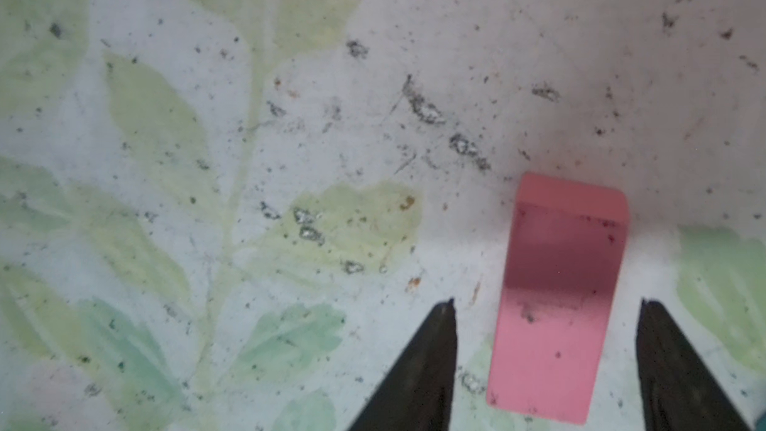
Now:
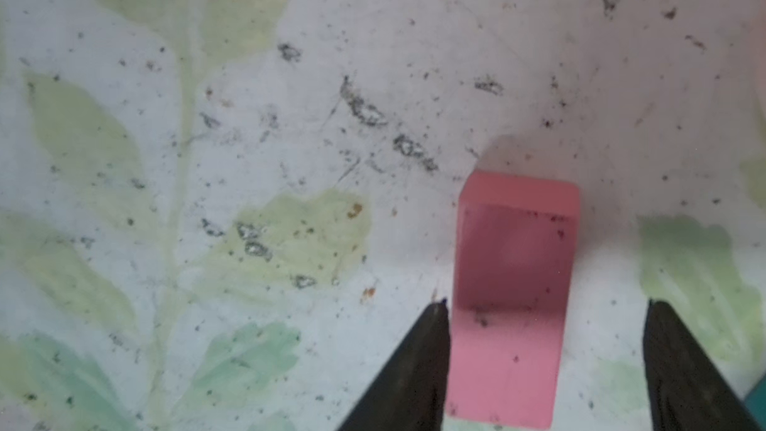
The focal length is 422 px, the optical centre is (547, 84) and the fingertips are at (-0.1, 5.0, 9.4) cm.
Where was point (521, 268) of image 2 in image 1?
[568, 269]
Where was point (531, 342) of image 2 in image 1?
[574, 340]
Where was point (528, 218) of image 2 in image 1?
[578, 222]
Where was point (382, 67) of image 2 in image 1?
[444, 68]
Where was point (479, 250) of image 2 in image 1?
[529, 248]
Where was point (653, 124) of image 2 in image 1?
[702, 138]
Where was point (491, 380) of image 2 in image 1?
[533, 374]
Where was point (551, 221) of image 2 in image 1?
[602, 225]
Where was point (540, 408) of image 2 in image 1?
[577, 403]
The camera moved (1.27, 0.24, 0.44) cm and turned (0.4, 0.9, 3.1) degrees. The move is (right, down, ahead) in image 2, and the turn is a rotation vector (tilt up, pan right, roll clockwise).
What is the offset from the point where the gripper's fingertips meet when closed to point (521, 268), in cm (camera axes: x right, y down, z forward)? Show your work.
In image 1: (568, 269)
Lens distortion: small
With the camera's turn undone = (568, 269) rotated by (-0.4, -0.9, -3.1) degrees = (571, 271)
Parallax in x = 571 - 521 = 50 px
Pixels from centre = 571 - 547 = 24 px
Depth = (focal length × move right - pixels from centre × move ahead) / parallax = (422 × 1.27 - 24 × 0.44) / 50 = (535.94 - 10.56) / 50 = 525.38 / 50 = 10.5 cm
Right of the camera ≈ -0.6 cm
Down from the camera ≈ 4.3 cm
Offset = (right, down, depth) - fingertips = (-0.6, 4.3, 10.5) - (-0.1, 5.0, 9.4) = (-0.5, -0.7, 1.1) cm
If I closed now, would that point be between the fingertips? maybe
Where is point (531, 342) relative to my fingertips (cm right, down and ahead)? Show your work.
In image 1: (574, 340)
Lens distortion: small
With the camera's turn undone = (574, 340) rotated by (-0.4, -0.9, -3.1) degrees = (581, 342)
Parallax in x = 581 - 531 = 50 px
Pixels from centre = 581 - 547 = 34 px
Depth = (focal length × move right - pixels from centre × move ahead) / parallax = (422 × 1.27 - 34 × 0.44) / 50 = (535.94 - 14.96) / 50 = 520.98 / 50 = 10.4 cm
Right of the camera ≈ -0.4 cm
Down from the camera ≈ 5.9 cm
Offset = (right, down, depth) - fingertips = (-0.4, 5.9, 10.4) - (-0.1, 5.0, 9.4) = (-0.3, 0.9, 1.0) cm
If I closed now, would that point be between the fingertips? maybe
